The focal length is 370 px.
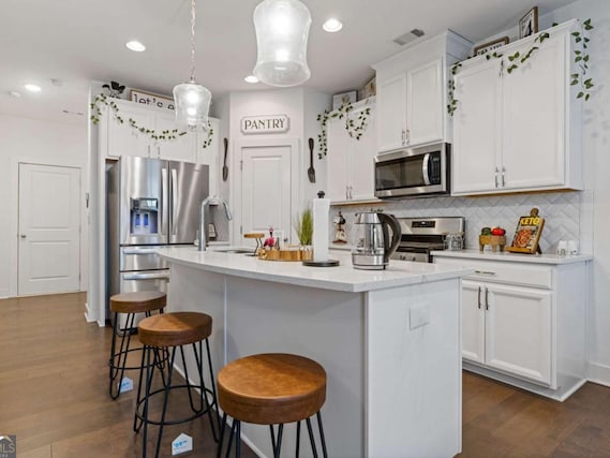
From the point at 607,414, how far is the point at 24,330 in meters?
5.03

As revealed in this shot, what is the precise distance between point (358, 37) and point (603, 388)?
331 cm

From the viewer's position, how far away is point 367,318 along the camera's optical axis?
4.41 ft

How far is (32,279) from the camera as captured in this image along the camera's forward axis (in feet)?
18.8

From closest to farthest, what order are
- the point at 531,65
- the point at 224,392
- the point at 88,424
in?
the point at 224,392 → the point at 88,424 → the point at 531,65

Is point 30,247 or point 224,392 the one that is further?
point 30,247

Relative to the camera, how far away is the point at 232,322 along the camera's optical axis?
202cm

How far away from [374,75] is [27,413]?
4.22 meters

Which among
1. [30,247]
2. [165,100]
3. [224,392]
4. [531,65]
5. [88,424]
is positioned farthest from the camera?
[30,247]

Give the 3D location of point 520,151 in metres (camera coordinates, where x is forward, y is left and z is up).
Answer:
(2.83, -1.61, 0.58)

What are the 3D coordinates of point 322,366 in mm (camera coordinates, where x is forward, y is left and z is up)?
(1468, -67, -546)

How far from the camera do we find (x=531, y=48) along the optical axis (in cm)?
275

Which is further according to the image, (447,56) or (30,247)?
(30,247)

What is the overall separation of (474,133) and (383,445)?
2.59m

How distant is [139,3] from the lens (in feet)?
8.99

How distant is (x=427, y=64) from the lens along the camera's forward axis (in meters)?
3.36

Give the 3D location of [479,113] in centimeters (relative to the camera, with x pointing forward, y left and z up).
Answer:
(307, -143, 95)

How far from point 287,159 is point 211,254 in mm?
2338

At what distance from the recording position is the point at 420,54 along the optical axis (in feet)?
11.2

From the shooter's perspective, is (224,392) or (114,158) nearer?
(224,392)

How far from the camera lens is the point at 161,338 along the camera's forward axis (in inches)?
69.3

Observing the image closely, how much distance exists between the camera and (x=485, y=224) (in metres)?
3.33

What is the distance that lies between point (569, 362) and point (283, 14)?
2793 mm
